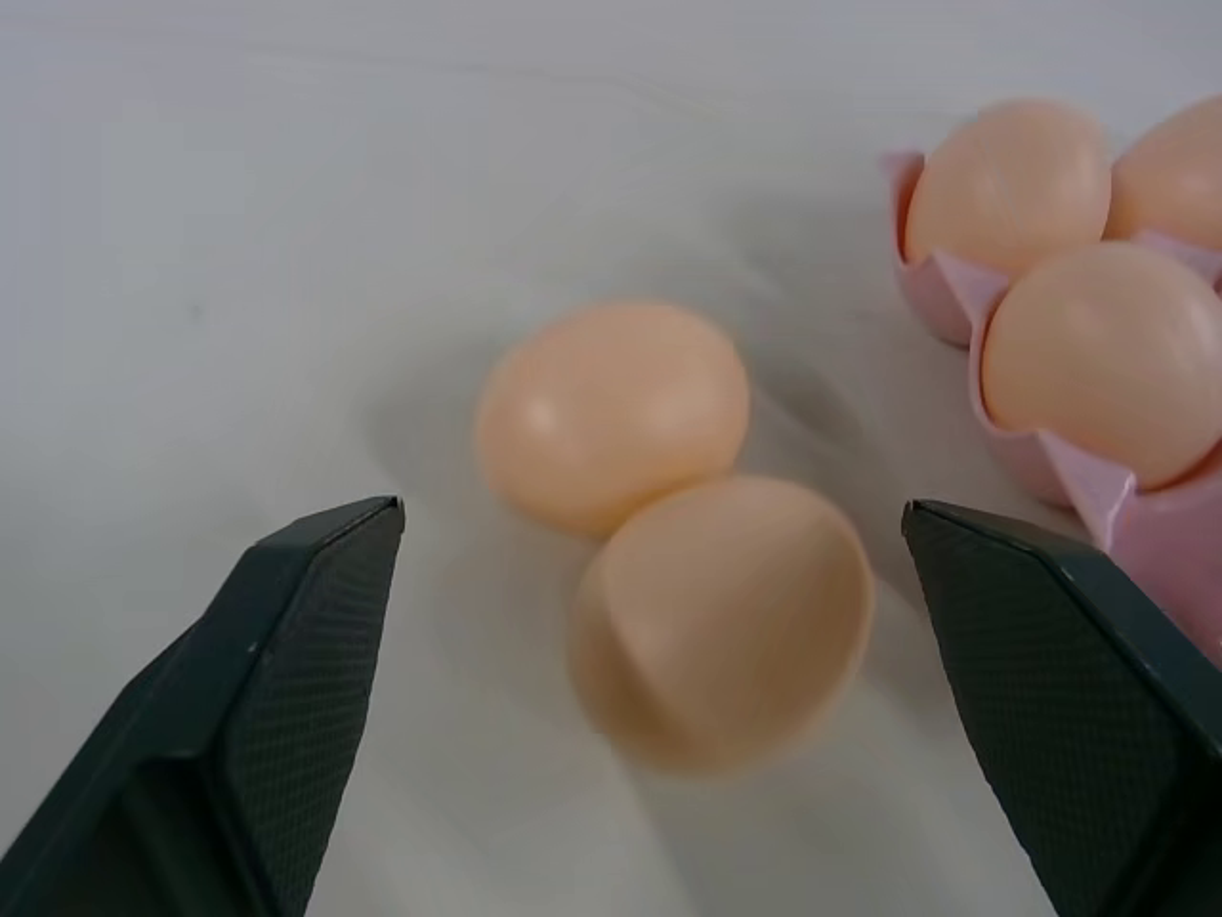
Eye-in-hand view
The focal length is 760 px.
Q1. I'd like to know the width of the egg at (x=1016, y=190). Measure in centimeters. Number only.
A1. 4.0

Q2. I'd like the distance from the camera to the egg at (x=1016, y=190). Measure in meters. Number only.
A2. 0.155

